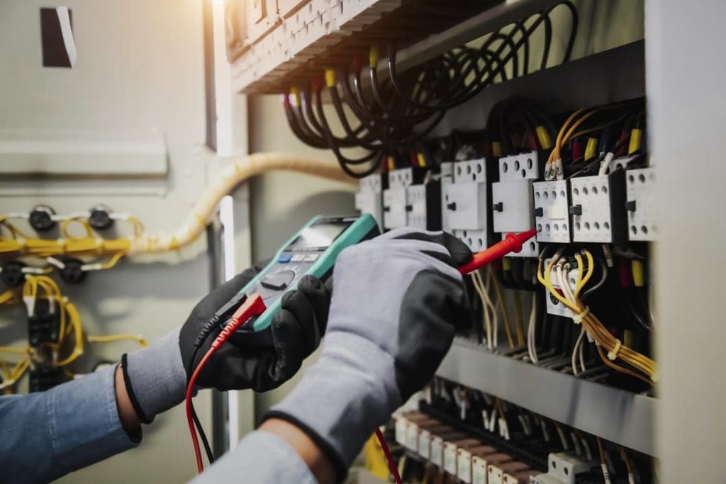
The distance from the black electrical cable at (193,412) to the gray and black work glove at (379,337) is 22 centimeters.
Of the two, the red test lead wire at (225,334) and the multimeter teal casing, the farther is the multimeter teal casing.
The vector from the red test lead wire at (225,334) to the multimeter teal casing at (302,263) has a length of 13 centimeters.
